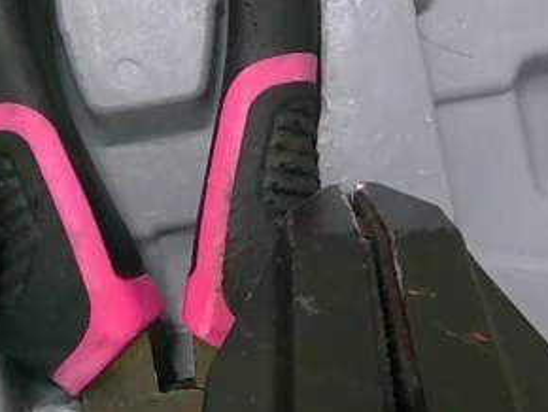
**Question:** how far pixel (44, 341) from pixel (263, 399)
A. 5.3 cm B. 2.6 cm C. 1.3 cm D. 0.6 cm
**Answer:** A. 5.3 cm

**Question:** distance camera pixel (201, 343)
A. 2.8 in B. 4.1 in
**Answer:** B. 4.1 in

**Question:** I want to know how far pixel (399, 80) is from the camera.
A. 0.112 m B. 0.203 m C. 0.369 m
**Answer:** A. 0.112 m

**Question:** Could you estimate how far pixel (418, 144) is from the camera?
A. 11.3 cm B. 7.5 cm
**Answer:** A. 11.3 cm

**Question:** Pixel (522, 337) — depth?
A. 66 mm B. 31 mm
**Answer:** A. 66 mm

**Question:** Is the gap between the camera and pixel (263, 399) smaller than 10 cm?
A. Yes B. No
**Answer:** A. Yes

